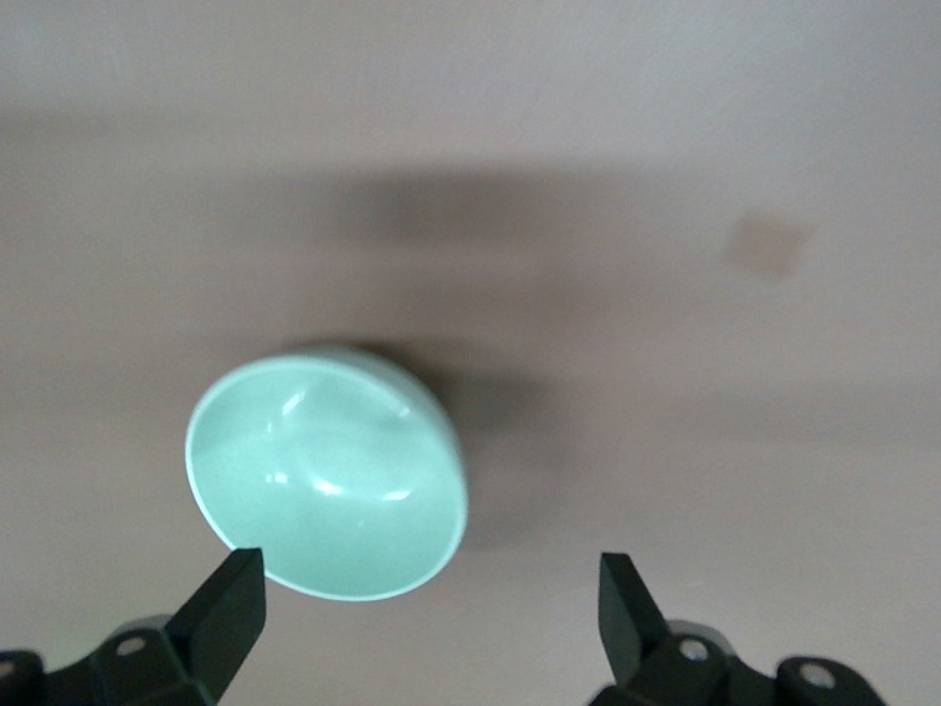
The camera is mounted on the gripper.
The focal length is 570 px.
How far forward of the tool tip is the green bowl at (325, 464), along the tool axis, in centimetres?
13.5
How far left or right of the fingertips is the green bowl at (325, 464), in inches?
left 2.6
